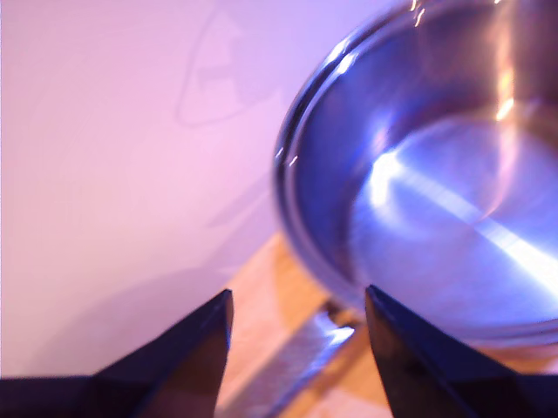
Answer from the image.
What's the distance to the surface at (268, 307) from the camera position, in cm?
36.1 cm

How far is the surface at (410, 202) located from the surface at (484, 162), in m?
0.068 m

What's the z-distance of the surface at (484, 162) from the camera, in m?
0.335 m

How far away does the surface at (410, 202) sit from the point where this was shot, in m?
0.351 m

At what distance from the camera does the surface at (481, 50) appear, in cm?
28.6 cm

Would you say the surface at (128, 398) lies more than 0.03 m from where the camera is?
yes

